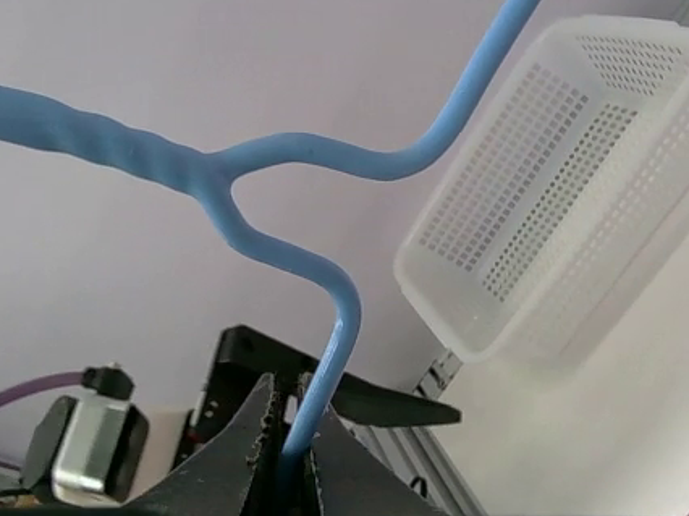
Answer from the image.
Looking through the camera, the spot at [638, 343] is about 0.590 m away.
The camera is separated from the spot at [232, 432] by 0.099 m.
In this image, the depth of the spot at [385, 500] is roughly 0.076 m.
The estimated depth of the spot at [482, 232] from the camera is 0.813 m.
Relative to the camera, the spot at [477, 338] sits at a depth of 0.663 m.
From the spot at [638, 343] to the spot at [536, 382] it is 0.118 m.
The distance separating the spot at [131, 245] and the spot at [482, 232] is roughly 0.429 m.
